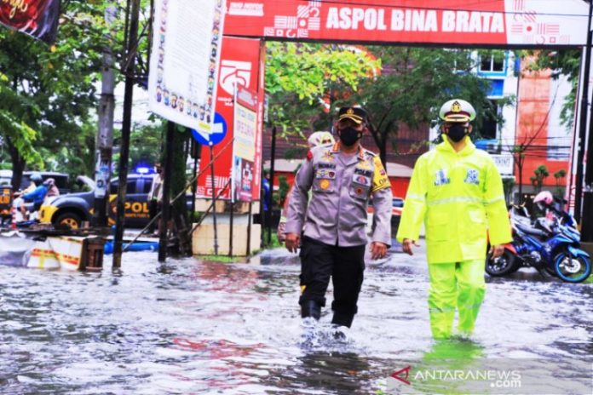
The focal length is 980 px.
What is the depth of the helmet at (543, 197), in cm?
1640.6
